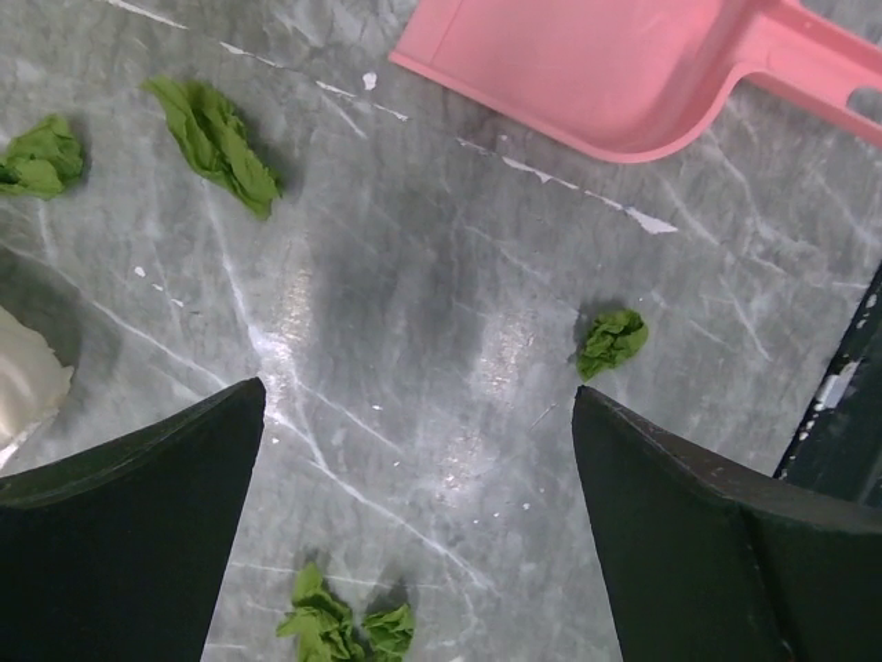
Q: The pink dustpan is where the handle has to end up. Which way does it move, left or right?
A: left
Q: Say the robot moves its gripper 20cm forward in the direction it's pointing. Would the fingertips end up past where they'd be level with the handle? (yes/no)
A: yes
